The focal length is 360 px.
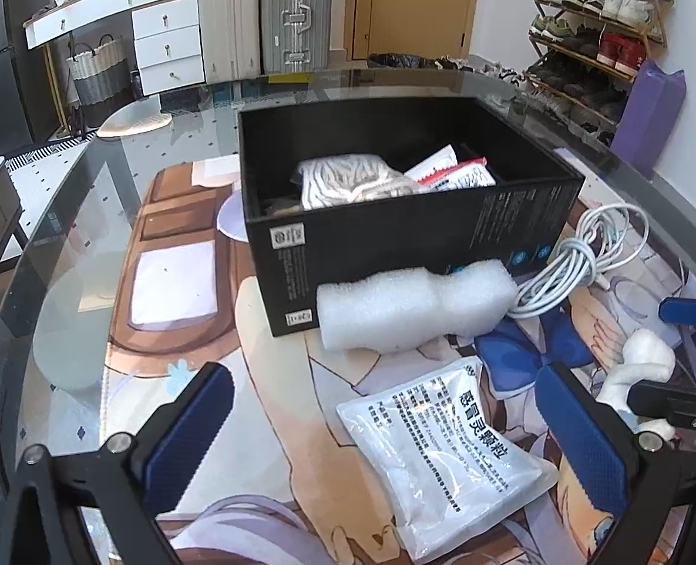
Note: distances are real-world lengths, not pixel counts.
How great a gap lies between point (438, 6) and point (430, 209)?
8.518 feet

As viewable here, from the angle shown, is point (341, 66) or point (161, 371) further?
point (341, 66)

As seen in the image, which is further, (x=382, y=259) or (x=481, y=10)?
(x=481, y=10)

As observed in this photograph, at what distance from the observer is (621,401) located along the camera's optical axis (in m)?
0.130

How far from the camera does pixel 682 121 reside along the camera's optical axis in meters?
0.880

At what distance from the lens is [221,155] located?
0.315 meters

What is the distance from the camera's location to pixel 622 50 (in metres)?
0.889

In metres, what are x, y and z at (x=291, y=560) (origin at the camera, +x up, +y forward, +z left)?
(-0.109, 0.110, 0.026)

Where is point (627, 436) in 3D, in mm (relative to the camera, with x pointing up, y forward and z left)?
(-39, 61, -65)

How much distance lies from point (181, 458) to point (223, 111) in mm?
433

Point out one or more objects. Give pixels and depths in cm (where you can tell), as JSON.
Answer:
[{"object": "striped cloth", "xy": [350, 181]}, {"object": "glass table", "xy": [65, 246]}, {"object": "white foam block", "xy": [414, 307], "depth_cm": 15.4}, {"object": "shoe rack", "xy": [599, 23]}, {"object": "black box", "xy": [417, 228], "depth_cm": 15.4}, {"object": "white dresser", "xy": [153, 29], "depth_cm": 124.4}]

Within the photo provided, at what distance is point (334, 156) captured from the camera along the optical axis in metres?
0.240

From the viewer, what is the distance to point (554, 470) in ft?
0.419

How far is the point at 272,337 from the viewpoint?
0.598 feet

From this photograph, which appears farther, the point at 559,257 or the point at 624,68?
the point at 624,68

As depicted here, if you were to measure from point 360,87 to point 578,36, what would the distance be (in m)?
1.457

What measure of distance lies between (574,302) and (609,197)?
0.178 meters

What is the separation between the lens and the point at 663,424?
0.351 ft
